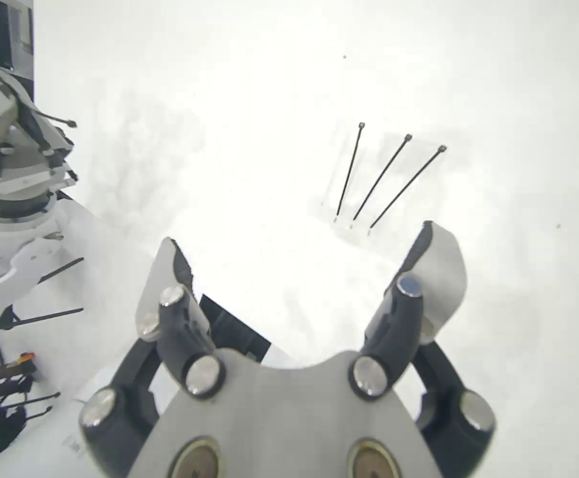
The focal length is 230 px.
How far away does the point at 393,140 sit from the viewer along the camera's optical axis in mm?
208

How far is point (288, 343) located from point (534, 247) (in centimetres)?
28.7

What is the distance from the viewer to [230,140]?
0.276m

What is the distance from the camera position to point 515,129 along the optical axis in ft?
0.564

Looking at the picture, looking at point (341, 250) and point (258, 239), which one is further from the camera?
point (258, 239)

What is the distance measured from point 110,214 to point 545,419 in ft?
2.151

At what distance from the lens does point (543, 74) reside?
15.6 cm

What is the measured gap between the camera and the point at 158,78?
294 mm

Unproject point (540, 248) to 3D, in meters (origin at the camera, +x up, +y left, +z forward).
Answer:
(-0.008, -0.224, 0.185)

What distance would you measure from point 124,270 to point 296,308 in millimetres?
1861

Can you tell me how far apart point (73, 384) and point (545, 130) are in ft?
13.487

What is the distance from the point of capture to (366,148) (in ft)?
0.716

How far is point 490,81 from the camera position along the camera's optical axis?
0.170m

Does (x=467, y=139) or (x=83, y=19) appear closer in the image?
(x=467, y=139)

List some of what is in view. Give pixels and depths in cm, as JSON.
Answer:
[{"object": "white table", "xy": [253, 106], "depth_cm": 25.4}]

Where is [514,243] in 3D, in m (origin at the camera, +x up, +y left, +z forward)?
(-0.004, -0.207, 0.191)

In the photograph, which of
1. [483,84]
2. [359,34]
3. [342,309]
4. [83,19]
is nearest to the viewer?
[483,84]

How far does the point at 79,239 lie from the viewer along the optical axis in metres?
1.771
